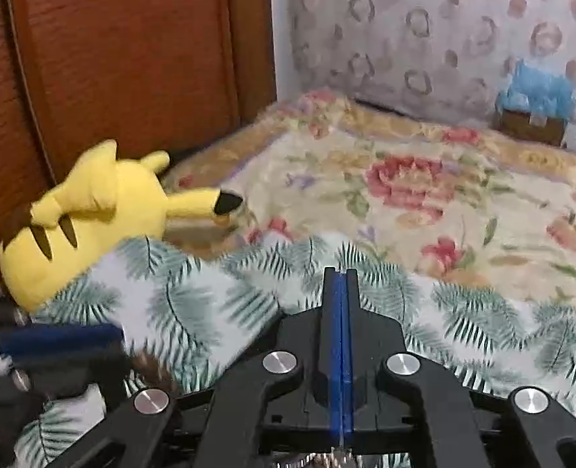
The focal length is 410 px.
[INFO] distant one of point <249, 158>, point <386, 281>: Point <249, 158>
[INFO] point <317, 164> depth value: 1187 mm
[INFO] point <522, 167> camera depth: 1060 mm
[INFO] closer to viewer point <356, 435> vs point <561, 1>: Point <356, 435>
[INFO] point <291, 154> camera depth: 1206 mm
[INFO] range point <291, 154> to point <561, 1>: 1408 mm
